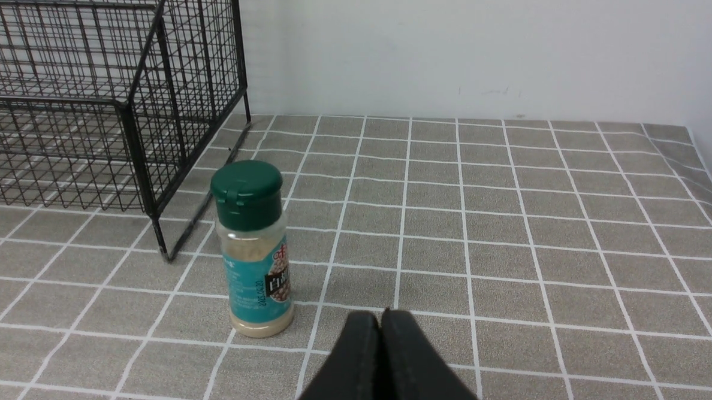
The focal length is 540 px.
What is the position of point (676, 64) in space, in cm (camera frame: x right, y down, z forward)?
(32.3, -13.7, 54.8)

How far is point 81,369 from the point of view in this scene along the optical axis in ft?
1.030

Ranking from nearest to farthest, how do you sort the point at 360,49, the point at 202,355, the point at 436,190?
the point at 202,355
the point at 436,190
the point at 360,49

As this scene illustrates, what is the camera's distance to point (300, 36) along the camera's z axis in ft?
1.805

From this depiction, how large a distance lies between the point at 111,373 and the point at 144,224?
0.476 feet

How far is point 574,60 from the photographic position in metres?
0.552

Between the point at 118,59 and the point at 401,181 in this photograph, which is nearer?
the point at 401,181

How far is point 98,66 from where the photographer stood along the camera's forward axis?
572mm

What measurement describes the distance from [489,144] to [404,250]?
0.197 metres

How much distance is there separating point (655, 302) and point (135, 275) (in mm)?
353

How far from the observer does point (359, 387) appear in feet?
0.272

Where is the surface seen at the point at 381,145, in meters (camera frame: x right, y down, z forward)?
(0.025, -0.054, 0.540)

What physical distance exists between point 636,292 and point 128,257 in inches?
14.03

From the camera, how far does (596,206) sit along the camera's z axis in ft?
1.489

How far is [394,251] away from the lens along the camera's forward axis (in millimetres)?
402

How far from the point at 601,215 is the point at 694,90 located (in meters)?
0.228

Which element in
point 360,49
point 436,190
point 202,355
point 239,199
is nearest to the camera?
point 239,199

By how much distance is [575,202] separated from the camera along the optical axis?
0.459 m

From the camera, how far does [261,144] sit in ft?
1.768

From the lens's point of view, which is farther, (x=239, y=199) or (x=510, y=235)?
(x=510, y=235)

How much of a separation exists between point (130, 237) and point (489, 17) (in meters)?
0.382

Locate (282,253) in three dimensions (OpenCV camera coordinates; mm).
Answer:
(-42, 31, 311)

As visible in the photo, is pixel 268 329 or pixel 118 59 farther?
pixel 118 59
